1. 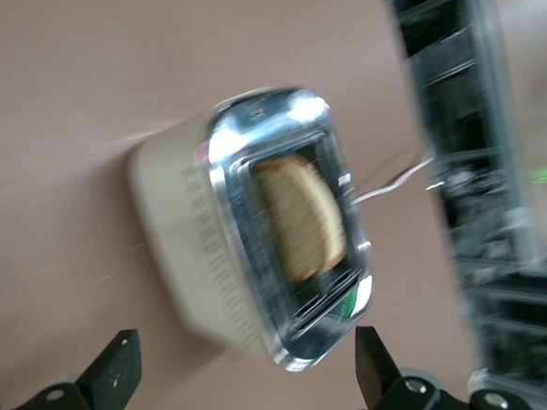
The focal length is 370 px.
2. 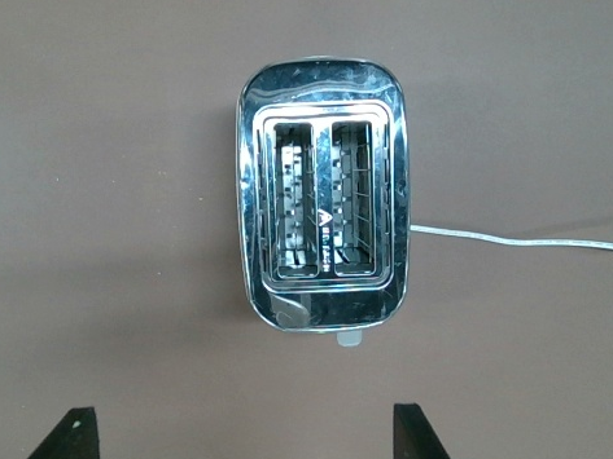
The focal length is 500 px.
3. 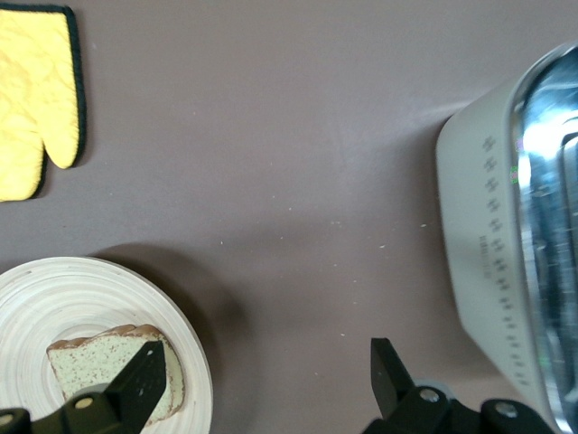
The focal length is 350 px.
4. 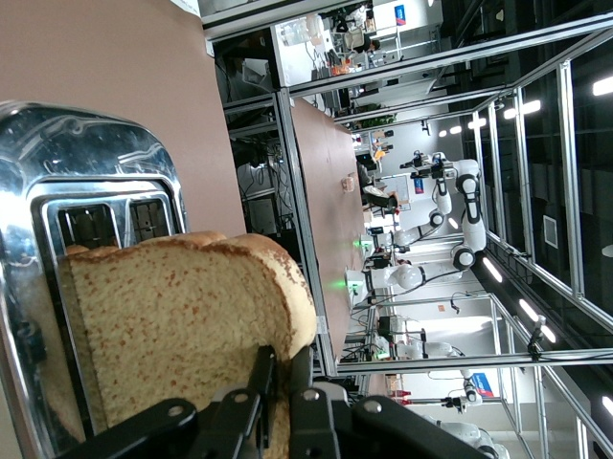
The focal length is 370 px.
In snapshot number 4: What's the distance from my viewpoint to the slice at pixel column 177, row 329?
17 centimetres
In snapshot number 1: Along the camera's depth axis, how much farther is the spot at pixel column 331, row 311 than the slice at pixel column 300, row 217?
6 centimetres
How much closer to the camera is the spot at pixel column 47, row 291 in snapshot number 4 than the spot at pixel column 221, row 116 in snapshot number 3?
22 centimetres
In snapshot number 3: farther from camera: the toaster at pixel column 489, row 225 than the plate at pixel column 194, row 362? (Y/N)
N
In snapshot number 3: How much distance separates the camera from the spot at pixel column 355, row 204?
38 centimetres
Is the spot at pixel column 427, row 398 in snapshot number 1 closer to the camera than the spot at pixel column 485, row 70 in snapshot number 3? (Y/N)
Y
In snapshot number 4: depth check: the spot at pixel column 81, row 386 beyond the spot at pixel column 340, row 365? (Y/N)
N
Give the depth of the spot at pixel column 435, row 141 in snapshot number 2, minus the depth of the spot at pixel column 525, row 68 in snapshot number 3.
29 centimetres
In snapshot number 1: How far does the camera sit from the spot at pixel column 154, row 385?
41 centimetres
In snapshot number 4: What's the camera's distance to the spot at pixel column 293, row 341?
15 centimetres
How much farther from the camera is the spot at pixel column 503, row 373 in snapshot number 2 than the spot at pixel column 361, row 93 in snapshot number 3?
30 centimetres
